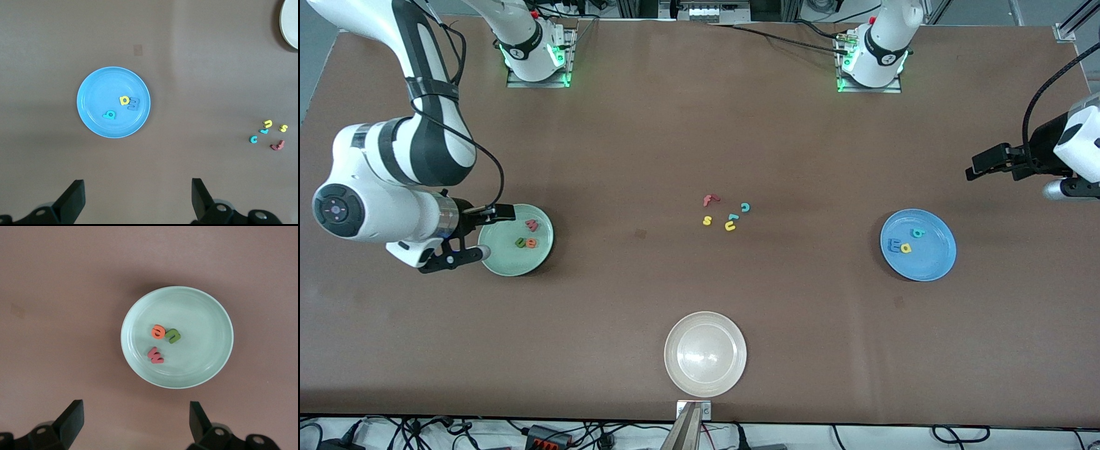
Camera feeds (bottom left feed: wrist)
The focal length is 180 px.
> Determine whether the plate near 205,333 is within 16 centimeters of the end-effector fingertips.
no
